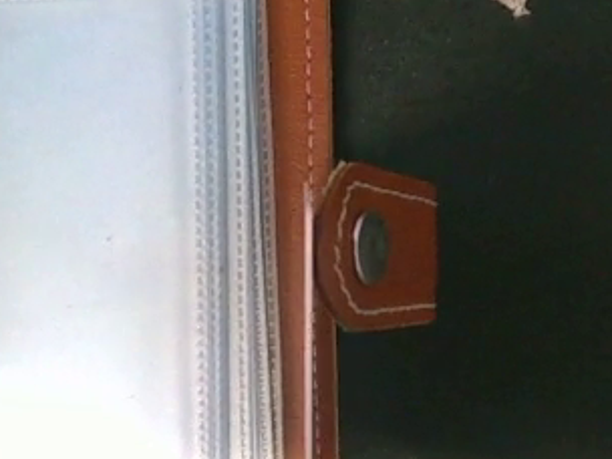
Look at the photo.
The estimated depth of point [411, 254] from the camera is 12.6 centimeters.
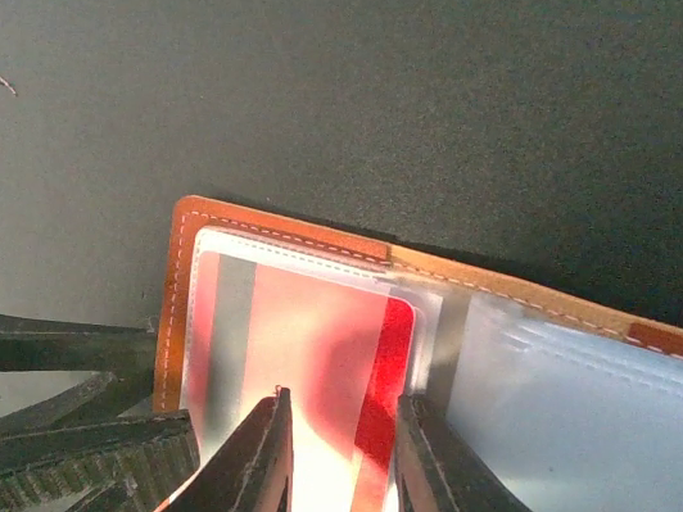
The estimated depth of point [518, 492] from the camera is 9.1 centimeters.
